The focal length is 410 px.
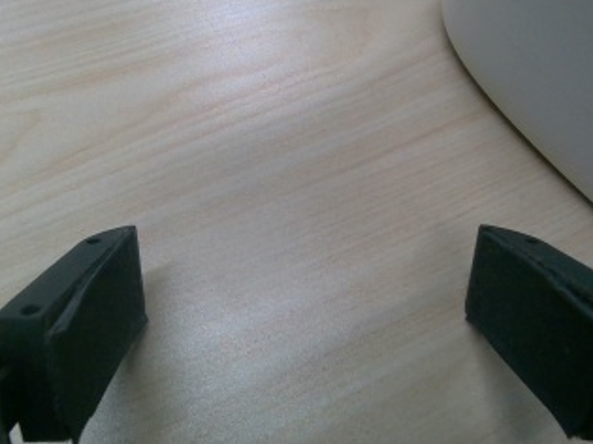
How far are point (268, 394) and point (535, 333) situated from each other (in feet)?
0.19

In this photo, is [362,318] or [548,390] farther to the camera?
[362,318]

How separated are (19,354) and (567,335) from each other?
8.5 cm

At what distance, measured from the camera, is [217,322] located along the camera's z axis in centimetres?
10.4

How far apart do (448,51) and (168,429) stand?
15.7 centimetres

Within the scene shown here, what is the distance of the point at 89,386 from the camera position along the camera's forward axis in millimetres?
66

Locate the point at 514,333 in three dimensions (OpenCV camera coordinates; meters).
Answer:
(0.042, 0.022, 0.081)

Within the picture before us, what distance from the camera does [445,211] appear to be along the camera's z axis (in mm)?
125

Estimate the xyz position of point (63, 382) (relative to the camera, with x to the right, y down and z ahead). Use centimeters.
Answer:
(-3.5, 2.4, 5.8)

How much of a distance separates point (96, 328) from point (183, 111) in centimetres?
8.7

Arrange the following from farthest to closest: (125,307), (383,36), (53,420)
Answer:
1. (383,36)
2. (125,307)
3. (53,420)

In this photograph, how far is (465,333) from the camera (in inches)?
4.27

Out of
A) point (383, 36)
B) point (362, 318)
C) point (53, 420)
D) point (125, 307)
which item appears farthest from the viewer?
point (383, 36)

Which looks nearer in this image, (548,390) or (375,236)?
(548,390)

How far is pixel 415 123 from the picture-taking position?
0.460 feet

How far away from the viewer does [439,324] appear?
0.11 m

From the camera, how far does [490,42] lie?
0.14 metres

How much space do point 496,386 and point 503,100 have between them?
9.3 centimetres

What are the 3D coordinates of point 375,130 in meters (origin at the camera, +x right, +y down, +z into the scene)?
(0.026, -0.030, 0.138)

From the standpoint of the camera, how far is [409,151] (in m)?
0.14

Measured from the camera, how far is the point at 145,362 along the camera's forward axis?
0.10 meters

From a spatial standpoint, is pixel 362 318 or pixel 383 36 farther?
pixel 383 36

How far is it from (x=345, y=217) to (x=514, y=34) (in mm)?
80
